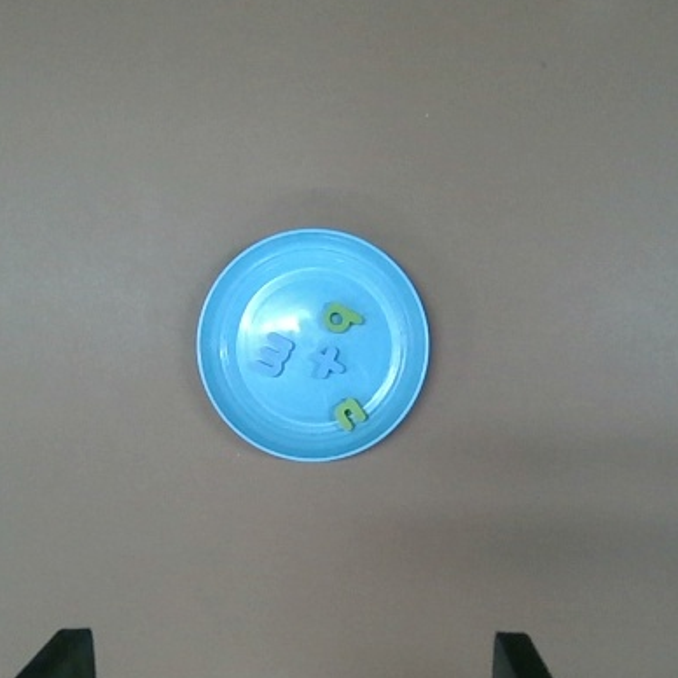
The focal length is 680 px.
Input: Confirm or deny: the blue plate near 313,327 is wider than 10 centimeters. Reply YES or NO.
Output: YES
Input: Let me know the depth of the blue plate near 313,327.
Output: approximately 59.7 centimeters
